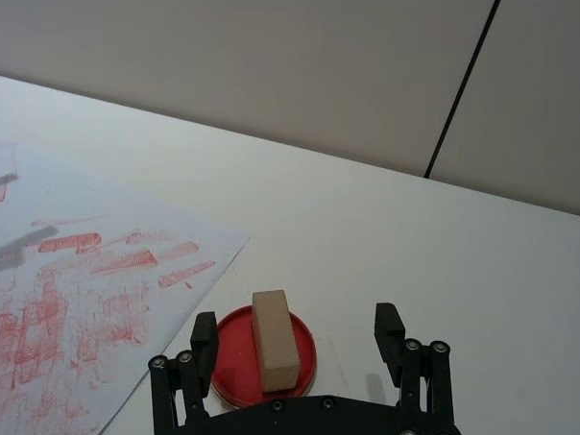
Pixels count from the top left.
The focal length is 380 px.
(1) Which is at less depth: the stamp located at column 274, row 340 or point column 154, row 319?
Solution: The stamp located at column 274, row 340
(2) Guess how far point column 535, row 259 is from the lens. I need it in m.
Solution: 0.319 m
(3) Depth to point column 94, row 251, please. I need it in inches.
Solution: 10.6 in
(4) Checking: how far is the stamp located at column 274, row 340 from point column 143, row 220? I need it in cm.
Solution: 16.8 cm
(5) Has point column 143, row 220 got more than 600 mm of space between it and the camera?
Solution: No
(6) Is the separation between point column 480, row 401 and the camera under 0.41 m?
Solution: Yes
